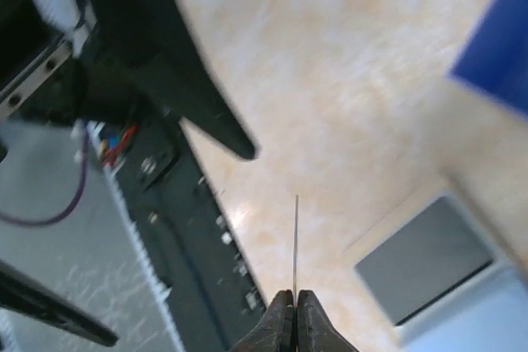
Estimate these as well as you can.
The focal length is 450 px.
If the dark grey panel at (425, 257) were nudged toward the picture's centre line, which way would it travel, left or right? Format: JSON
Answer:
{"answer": "left"}
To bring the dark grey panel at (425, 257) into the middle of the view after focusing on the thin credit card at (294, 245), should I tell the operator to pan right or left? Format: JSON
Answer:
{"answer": "right"}
